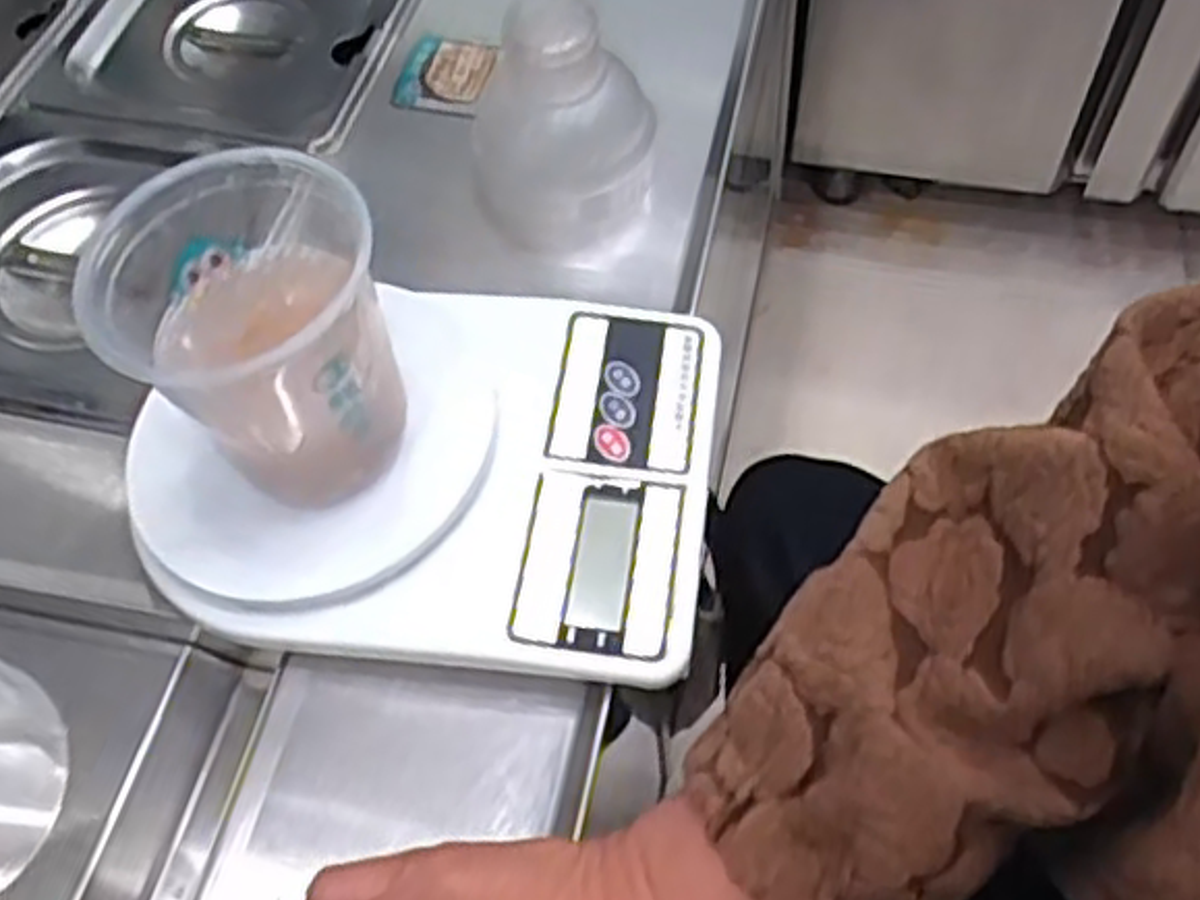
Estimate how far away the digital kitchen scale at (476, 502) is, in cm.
44.9
